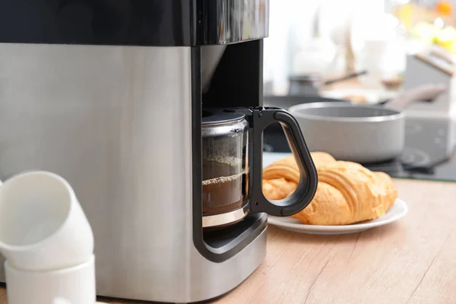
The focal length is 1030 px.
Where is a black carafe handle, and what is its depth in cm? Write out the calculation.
Location: (257, 163)
Endpoints: (268, 108), (287, 216)
Size in the image = sqrt((287 - 268)^2 + (216 - 108)^2) = 110 px
True size: about 12.7 cm
Depth = focal length * true size / size in the image = 1030 * 12.7 / 110 = 118.9 cm
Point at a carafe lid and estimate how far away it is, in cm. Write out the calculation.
Location: (220, 118)
Endpoints: (202, 119), (245, 115)
Size in the image = sqrt((245 - 202)^2 + (119 - 115)^2) = 43 px
True size: about 4.8 cm
Depth = focal length * true size / size in the image = 1030 * 4.8 / 43 = 115.0 cm
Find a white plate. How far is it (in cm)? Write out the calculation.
Location: (342, 229)
Endpoints: (270, 224), (406, 213)
Size in the image = sqrt((406 - 270)^2 + (224 - 213)^2) = 136 px
True size: about 17.6 cm
Depth = focal length * true size / size in the image = 1030 * 17.6 / 136 = 133.3 cm
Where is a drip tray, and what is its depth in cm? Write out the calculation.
Location: (234, 231)
Endpoints: (205, 242), (267, 218)
Size in the image = sqrt((267 - 205)^2 + (242 - 218)^2) = 66 px
True size: about 7.6 cm
Depth = focal length * true size / size in the image = 1030 * 7.6 / 66 = 118.6 cm
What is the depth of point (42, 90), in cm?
109.7
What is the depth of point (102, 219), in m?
1.098
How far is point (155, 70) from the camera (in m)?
1.066
